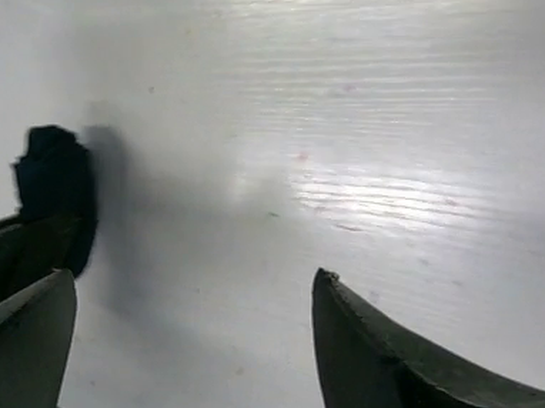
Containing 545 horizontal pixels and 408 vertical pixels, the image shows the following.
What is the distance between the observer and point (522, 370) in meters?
0.257

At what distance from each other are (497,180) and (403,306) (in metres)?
0.076

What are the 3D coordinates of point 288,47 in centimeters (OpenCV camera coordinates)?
(0.7, -7.5, 27.4)

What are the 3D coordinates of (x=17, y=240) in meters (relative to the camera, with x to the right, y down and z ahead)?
(-0.151, 0.021, 0.317)

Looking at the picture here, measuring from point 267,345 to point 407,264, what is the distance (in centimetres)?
10.5

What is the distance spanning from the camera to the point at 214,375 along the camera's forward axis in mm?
363

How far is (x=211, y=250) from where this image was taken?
1.099 feet

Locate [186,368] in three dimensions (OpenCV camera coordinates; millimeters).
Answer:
(-59, 112, 376)

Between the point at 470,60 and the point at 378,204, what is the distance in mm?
75

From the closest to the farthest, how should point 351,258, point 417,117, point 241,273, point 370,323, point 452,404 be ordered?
point 452,404 → point 370,323 → point 417,117 → point 351,258 → point 241,273

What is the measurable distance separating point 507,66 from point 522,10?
0.021 m

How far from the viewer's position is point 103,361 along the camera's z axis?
0.425 metres

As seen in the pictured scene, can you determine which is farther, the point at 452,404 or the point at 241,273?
the point at 241,273

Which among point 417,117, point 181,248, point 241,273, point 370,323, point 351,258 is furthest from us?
point 181,248

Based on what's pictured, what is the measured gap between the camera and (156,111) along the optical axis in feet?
1.081

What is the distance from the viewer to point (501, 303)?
0.254m

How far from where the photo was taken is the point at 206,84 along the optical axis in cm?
30.5

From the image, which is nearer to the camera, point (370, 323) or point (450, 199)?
point (370, 323)

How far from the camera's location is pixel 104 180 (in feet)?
1.210

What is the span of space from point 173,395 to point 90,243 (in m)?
0.125

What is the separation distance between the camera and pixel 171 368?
384mm

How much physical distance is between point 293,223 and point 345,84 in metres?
0.077

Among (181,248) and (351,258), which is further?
(181,248)
